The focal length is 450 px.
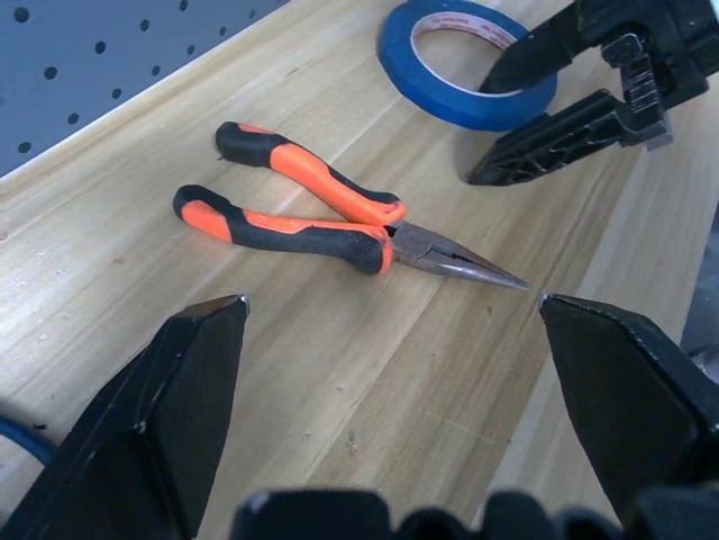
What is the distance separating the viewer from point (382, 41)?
269 millimetres

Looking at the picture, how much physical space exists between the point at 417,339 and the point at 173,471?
0.135m

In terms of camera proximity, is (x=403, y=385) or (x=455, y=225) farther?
(x=455, y=225)

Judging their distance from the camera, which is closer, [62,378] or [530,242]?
[62,378]

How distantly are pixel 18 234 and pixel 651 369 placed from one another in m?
0.216

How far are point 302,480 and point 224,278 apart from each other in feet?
0.281

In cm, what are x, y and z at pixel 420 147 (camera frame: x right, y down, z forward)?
(3.6, -6.8, 24.2)

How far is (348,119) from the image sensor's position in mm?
242

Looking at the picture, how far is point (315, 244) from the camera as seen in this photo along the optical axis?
18.7 cm

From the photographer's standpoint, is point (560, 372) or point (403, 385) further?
point (403, 385)

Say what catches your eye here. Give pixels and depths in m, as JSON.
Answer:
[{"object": "pliers", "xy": [322, 185], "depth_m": 0.203}, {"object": "tabletop", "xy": [336, 394], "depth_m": 0.172}]

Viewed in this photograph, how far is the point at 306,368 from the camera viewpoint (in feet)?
0.574

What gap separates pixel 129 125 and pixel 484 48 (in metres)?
0.227

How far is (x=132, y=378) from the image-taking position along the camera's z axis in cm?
6.6

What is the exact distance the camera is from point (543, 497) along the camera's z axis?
0.167m

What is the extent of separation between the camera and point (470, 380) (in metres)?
0.184

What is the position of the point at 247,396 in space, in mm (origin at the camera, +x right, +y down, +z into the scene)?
(-40, 46, 166)

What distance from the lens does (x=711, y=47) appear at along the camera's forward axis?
0.559 feet
